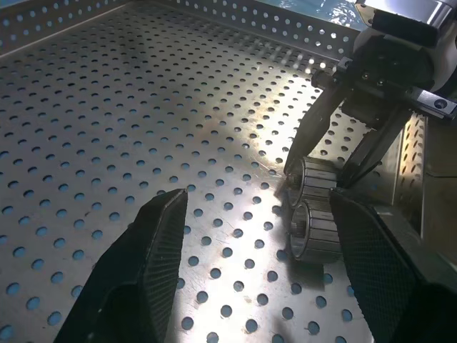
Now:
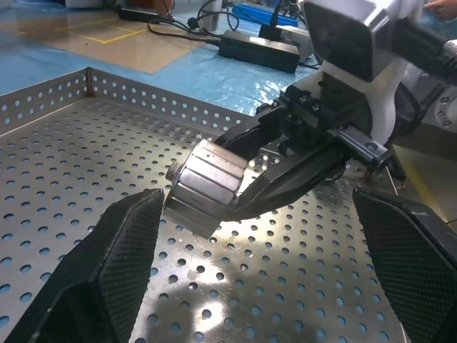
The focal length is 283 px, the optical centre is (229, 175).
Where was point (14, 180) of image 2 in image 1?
[76, 61]
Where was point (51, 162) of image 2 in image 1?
[104, 50]
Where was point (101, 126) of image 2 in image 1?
[146, 24]
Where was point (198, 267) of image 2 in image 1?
[210, 131]
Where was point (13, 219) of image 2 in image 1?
[74, 86]
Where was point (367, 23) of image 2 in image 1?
moved
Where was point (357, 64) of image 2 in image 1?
moved
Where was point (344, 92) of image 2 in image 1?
moved
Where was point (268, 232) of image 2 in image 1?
[281, 115]
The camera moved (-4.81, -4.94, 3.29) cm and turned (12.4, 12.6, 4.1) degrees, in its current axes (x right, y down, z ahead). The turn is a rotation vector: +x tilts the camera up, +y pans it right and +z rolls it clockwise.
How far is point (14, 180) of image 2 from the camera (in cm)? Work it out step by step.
Match in image 1: (76, 61)
Lens distortion: too large to triangulate
Depth by eye: about 23.2 cm
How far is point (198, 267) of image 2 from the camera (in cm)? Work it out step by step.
Match in image 1: (210, 131)
Lens distortion: small
With the camera's turn undone = (210, 131) rotated by (-12.4, -12.6, -4.1) degrees = (145, 196)
Parallax in y = 196 - 267 = -71 px
Pixels from centre = 196 - 175 = 21 px
Depth = (focal length * move down - pixels from centre * move ahead) / parallax = (283 * (-4.94) - 21 * 3.29) / (-71) = (-1398.02 - 69.09) / (-71) = -1467.11 / (-71) = 20.7 cm
